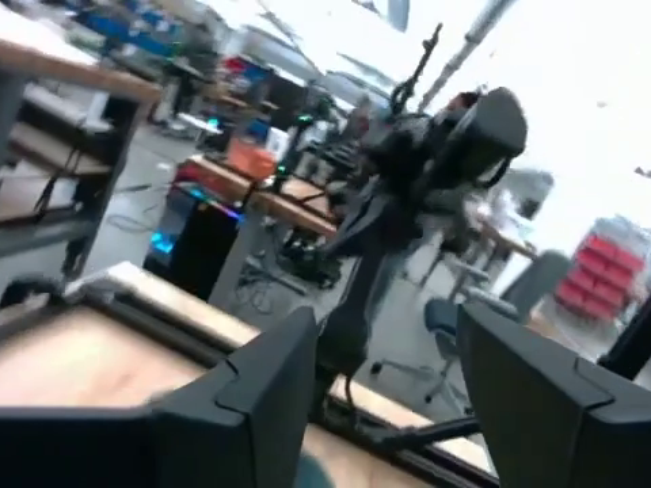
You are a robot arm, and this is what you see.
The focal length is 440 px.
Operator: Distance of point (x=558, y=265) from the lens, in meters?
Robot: It's roughly 2.438 meters from the lens.
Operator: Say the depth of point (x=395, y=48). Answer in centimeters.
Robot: Looks like 481.3 centimeters.
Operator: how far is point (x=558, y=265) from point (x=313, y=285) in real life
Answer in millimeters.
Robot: Approximately 1847 millimeters.
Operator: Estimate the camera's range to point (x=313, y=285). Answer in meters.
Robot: Its depth is about 3.596 meters.
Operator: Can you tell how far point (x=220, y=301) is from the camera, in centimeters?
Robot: I'd say 259.0 centimeters.
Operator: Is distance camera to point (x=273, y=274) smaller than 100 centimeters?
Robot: no
